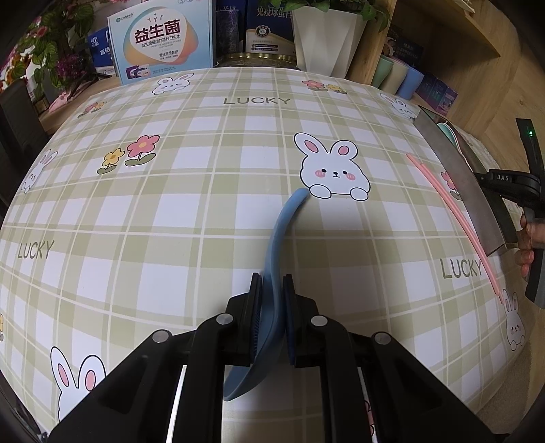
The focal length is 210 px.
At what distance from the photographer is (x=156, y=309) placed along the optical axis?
11.4cm

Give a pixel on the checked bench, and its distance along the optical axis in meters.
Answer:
[170,204], 0.155 meters

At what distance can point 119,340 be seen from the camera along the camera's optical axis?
9.7cm

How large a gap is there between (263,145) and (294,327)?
0.568ft

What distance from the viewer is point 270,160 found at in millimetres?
188

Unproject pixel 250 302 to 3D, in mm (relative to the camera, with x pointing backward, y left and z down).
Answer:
(-95, 10, 36)

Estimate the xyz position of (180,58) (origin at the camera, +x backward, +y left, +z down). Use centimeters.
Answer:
(-35.3, 22.2, -41.2)

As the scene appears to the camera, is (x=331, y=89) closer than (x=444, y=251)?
No

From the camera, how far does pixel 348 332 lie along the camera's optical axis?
0.240ft

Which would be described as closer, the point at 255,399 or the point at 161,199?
the point at 255,399

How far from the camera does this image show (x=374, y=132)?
0.796 ft

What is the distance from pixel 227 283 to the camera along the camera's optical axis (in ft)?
0.422

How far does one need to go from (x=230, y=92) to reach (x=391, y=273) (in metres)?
0.310

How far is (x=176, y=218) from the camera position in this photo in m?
0.149

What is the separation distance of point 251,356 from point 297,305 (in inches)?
1.33

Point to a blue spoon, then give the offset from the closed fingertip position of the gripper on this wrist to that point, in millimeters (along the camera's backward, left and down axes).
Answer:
[278,245], offset (-8, -5, -22)

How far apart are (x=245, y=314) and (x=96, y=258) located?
13.4 centimetres

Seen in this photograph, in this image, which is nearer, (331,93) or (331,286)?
(331,286)

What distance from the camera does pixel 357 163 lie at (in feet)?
0.658
